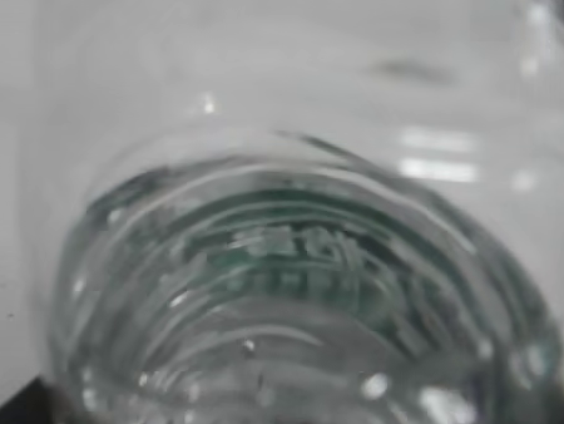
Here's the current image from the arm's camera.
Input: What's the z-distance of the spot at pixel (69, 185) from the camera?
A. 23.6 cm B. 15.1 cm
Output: A
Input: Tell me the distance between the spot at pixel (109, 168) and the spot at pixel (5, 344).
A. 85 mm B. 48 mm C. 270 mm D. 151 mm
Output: A
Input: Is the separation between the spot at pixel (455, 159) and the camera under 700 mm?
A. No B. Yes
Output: B
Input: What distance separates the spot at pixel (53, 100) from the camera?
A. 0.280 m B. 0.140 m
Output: A
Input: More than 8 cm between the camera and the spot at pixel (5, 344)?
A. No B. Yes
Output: B
